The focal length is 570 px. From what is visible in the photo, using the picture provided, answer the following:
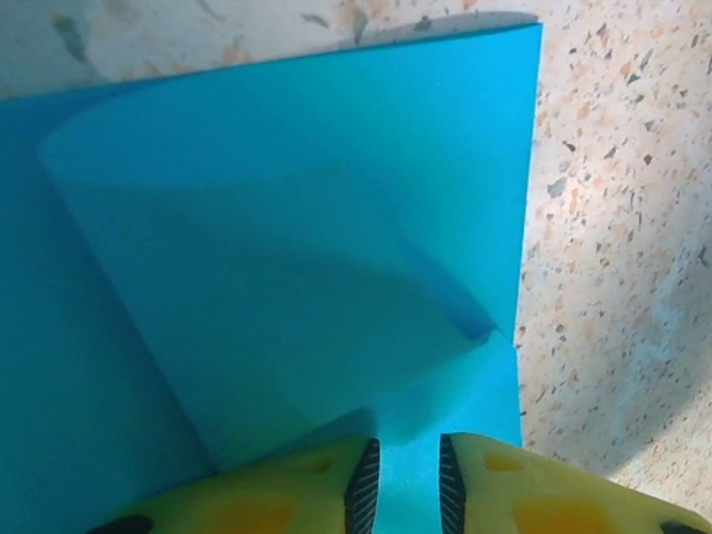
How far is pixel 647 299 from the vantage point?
0.432 feet

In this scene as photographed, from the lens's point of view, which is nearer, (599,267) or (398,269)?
(398,269)

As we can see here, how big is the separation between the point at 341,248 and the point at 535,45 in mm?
39

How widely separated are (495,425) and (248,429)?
0.182 feet

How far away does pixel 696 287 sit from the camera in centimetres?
14.7

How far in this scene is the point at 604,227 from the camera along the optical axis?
0.11 m

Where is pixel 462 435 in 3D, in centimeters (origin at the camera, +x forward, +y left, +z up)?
(8.5, -1.6, -2.5)

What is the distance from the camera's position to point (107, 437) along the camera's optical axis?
63 millimetres

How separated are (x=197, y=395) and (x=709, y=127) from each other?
115 mm

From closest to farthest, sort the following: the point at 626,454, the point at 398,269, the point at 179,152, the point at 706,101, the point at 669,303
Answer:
the point at 179,152
the point at 398,269
the point at 706,101
the point at 669,303
the point at 626,454

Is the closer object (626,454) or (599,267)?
(599,267)

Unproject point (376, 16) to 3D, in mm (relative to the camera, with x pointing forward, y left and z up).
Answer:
(63, -2, 28)

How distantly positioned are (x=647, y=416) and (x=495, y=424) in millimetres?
82

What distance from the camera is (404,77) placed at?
6.6 centimetres

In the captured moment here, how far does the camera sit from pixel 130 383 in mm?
63

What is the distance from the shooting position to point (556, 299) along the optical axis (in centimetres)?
10.8

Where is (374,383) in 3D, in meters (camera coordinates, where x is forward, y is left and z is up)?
(0.085, -0.003, -0.017)

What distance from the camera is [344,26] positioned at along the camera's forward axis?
0.200 feet

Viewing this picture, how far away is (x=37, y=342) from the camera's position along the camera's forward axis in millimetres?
56

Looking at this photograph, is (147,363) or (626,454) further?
(626,454)

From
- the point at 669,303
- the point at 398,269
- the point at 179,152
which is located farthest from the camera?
the point at 669,303

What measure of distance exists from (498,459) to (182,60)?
0.06 m
